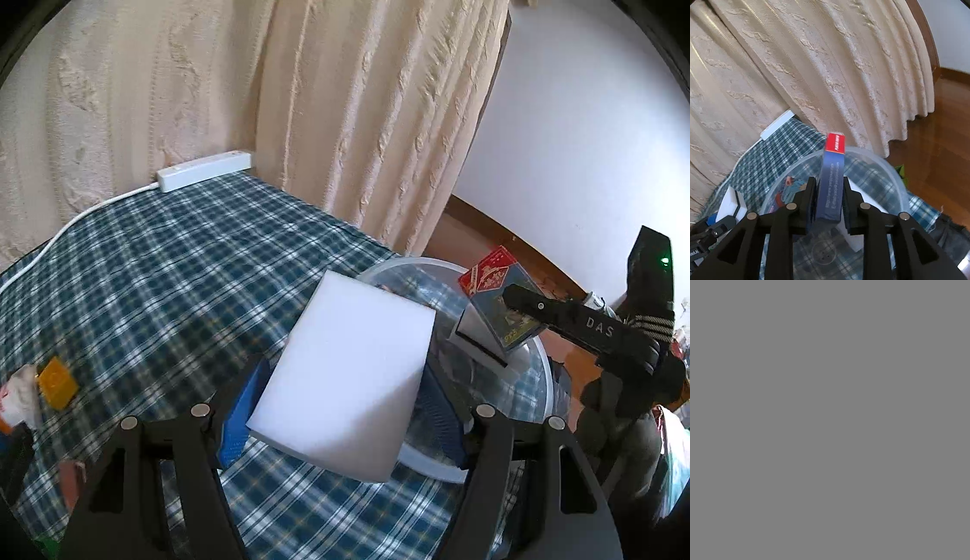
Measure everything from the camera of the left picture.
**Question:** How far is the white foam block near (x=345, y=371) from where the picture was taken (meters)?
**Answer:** 0.099 meters

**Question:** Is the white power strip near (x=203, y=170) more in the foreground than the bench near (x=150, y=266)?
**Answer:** no

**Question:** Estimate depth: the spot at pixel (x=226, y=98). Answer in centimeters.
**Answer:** 33.3 centimeters

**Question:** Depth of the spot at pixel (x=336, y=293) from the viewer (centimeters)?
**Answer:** 12.0 centimeters

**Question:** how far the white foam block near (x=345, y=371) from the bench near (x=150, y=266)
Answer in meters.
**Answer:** 0.250 meters

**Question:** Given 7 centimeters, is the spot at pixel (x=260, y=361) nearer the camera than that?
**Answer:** no

